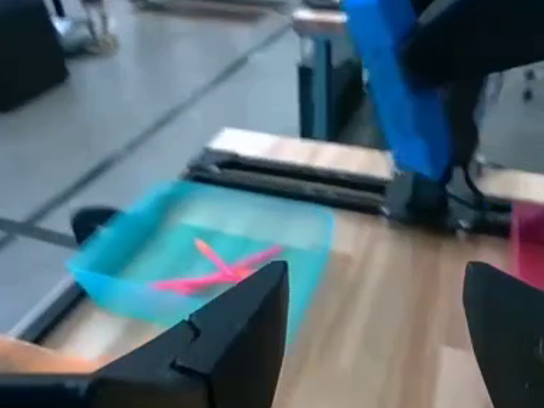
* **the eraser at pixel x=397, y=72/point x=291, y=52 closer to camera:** The eraser at pixel x=397, y=72.
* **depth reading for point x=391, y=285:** 55.5 cm.
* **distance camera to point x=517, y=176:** 72.1 cm.
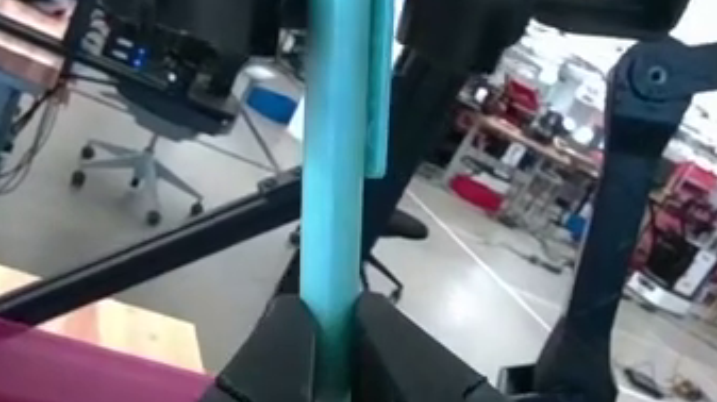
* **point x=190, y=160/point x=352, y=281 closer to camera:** Point x=352, y=281.
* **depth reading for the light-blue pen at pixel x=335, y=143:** 9.8 cm.
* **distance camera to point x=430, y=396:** 7.5 cm.
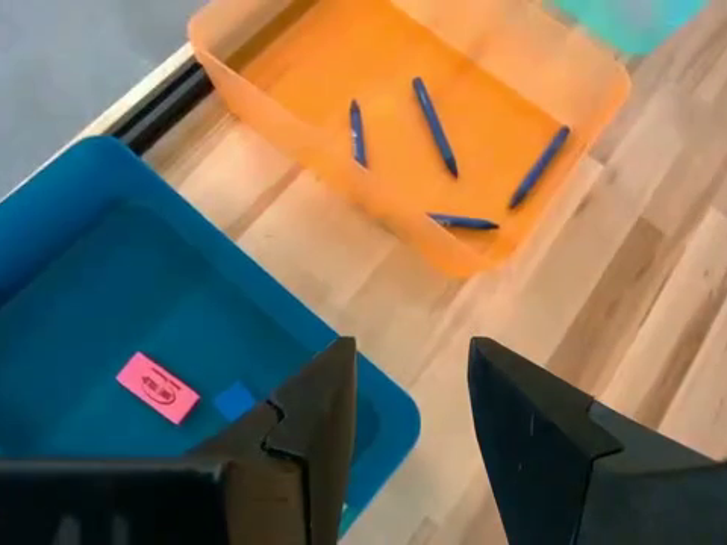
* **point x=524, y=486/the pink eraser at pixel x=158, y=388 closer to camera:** Point x=524, y=486.
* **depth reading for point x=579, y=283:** 36.0 cm.
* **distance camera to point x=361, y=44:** 40.3 cm.
